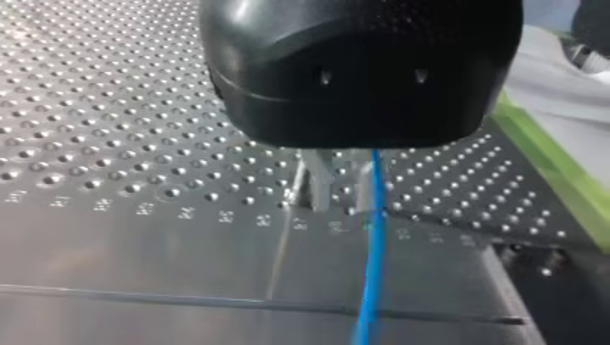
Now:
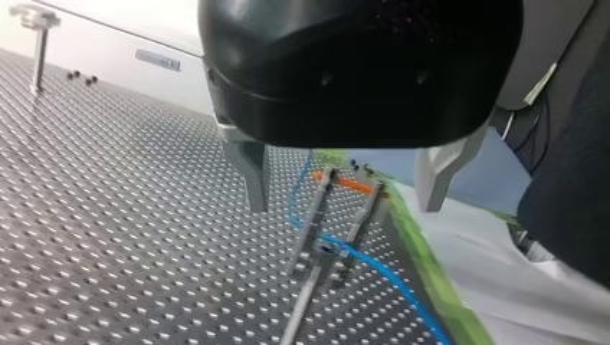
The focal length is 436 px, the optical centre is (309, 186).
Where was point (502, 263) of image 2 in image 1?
[555, 74]
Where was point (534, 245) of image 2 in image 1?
[590, 58]
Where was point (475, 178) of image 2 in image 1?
out of view
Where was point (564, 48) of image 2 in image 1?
out of view
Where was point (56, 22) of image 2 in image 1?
out of view
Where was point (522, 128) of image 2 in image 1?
out of view
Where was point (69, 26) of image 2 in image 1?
out of view
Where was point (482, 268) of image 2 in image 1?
[533, 76]
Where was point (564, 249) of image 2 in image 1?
out of view
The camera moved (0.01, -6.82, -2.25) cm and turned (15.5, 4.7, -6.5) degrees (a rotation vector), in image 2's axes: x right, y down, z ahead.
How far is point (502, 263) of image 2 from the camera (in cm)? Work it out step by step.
In image 1: (555, 74)
Lens distortion: small
With the camera's turn undone = (555, 74) rotated by (-15.5, -4.7, 6.5) degrees = (509, 221)
Disparity in y = 221 - 263 = -42 px
Pixels from centre = 221 - 186 = 35 px
Depth = (focal length * move down - pixels from centre * move ahead) / disparity = (436 * (-6.82) - 35 * (-2.25)) / (-42) = (-2973.52 - (-78.75)) / (-42) = -2894.77 / (-42) = 68.9 cm
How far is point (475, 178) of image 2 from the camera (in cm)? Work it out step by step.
In image 1: out of view, so can't triangulate
Depth by eye ~ 104.6 cm
